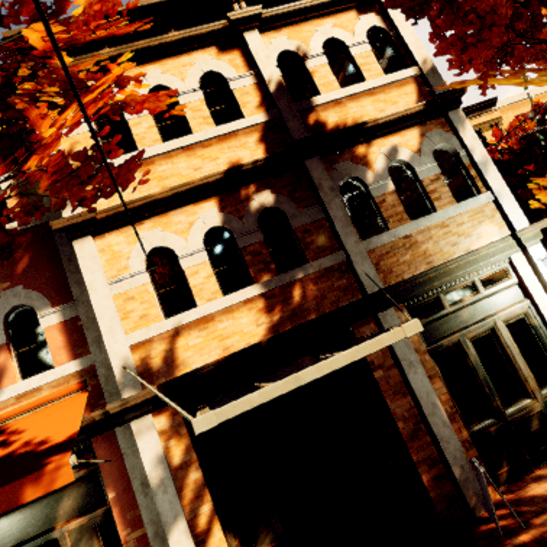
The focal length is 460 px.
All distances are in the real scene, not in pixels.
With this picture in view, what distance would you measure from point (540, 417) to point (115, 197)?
773 centimetres

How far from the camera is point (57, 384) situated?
718 centimetres

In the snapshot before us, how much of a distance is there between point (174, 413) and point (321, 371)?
3.08 metres

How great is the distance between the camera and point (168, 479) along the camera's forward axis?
21.6 feet

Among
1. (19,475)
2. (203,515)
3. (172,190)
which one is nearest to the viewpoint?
(19,475)

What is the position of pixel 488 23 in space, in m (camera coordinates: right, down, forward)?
(2.46, -2.88, 5.13)

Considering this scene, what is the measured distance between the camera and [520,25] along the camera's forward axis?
5230mm

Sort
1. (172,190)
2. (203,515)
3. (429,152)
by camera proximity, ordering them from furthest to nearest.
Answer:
1. (429,152)
2. (172,190)
3. (203,515)

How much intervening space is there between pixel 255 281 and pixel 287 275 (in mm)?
524

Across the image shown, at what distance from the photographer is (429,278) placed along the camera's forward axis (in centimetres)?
782

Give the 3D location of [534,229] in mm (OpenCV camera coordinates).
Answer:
(4448, -794, 8006)

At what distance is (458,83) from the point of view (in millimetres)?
6510

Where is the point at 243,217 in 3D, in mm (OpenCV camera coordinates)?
(-510, -969, 7720)

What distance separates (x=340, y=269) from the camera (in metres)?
7.79

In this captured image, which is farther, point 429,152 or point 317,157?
point 429,152

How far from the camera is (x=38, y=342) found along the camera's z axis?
7426 millimetres

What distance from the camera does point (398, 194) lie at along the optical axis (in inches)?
329

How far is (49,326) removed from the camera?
7336 millimetres

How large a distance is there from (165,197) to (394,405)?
4886 mm

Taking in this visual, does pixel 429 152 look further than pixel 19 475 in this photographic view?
Yes

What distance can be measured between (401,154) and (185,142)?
3.88m

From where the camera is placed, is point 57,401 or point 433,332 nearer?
point 57,401

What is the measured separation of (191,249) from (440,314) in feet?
14.0
